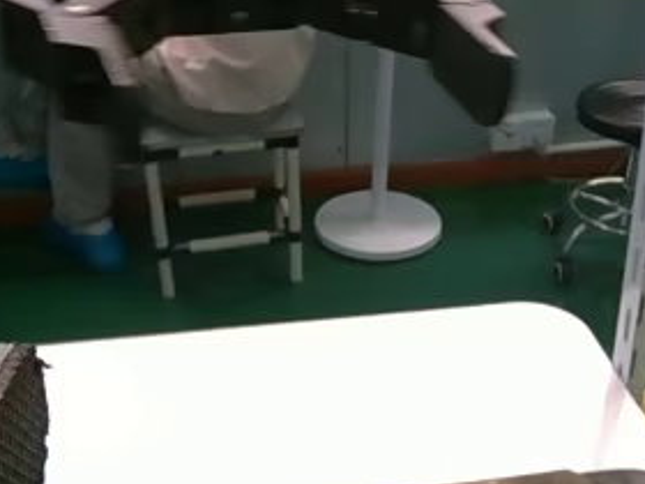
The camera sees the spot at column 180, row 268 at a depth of 8.1 feet.
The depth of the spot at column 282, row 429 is 2.2 feet.
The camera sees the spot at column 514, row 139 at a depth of 9.0 feet.
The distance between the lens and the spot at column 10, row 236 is 8.6 feet.
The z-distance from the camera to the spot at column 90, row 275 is 8.0 feet.
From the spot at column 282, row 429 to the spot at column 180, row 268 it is 6.0 feet.
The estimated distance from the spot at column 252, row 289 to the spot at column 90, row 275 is 1.3 feet.
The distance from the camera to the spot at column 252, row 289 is 7.8 feet.
